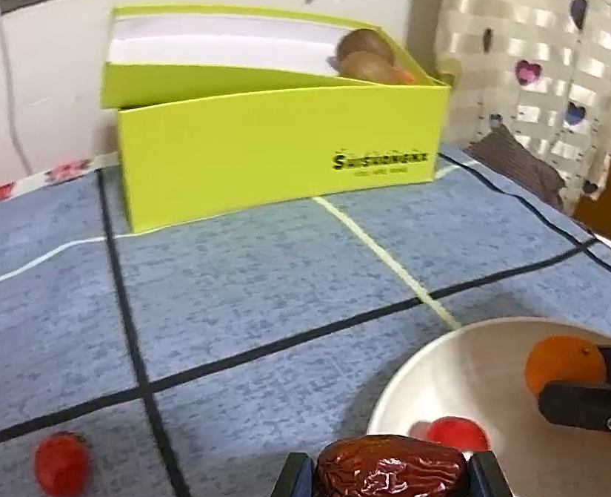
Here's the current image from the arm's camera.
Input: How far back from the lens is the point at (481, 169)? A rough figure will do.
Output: 0.43 m
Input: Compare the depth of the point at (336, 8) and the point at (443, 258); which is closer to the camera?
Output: the point at (443, 258)
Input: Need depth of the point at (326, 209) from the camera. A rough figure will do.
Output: 0.36 m
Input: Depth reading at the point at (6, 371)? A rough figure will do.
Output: 0.21 m
